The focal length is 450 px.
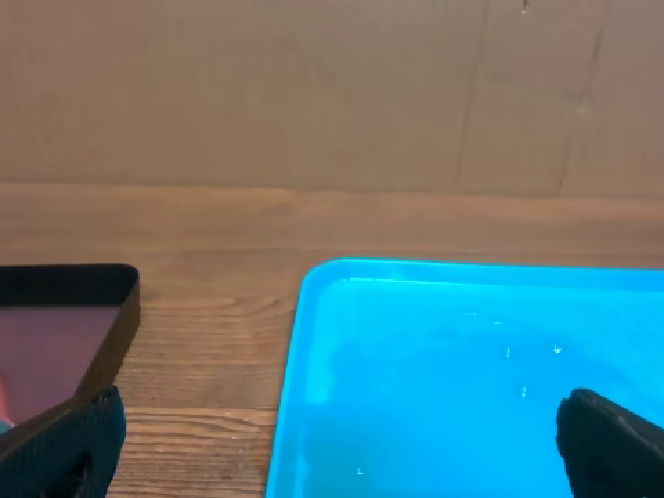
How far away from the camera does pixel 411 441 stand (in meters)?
0.273

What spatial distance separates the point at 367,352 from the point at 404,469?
0.098 m

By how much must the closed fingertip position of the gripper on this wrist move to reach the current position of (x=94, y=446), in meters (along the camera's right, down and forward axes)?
(-0.046, 0.003, -0.010)

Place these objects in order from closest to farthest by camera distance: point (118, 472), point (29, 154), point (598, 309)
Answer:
1. point (118, 472)
2. point (598, 309)
3. point (29, 154)

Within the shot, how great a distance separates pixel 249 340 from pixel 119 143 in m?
0.385

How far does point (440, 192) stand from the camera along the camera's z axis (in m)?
0.614

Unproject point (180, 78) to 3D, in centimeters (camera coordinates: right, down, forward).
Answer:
(-18.5, -20.9, 55.3)

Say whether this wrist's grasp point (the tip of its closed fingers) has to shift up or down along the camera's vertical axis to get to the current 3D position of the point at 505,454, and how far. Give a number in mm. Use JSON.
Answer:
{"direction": "down", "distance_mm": 90}

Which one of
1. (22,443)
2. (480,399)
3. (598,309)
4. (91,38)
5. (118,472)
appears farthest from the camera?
(91,38)

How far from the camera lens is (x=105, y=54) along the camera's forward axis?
54.2 cm

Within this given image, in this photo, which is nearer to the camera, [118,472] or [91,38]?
[118,472]

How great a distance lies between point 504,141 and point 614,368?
1.127 feet

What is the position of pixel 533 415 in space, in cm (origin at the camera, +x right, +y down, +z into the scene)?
(13.3, 11.0, 29.1)

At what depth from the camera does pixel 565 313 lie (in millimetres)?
384

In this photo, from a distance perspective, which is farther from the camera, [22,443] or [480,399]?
[480,399]

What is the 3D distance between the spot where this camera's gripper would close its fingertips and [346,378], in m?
0.229

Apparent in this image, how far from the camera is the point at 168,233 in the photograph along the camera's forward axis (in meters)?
0.504

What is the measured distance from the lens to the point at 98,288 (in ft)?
1.225

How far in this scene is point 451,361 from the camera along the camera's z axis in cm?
33.2

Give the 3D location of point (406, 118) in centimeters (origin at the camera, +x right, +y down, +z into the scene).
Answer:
(9.5, -16.7, 57.2)

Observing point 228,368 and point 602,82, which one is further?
point 602,82

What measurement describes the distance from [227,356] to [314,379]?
0.071 metres

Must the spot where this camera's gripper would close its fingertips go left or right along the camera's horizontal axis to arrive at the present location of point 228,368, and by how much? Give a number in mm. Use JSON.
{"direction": "left", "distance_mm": 76}

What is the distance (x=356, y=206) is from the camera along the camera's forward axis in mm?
569

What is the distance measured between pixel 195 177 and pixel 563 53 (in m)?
0.491

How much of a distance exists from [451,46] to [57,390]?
52.1 cm

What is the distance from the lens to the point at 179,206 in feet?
1.840
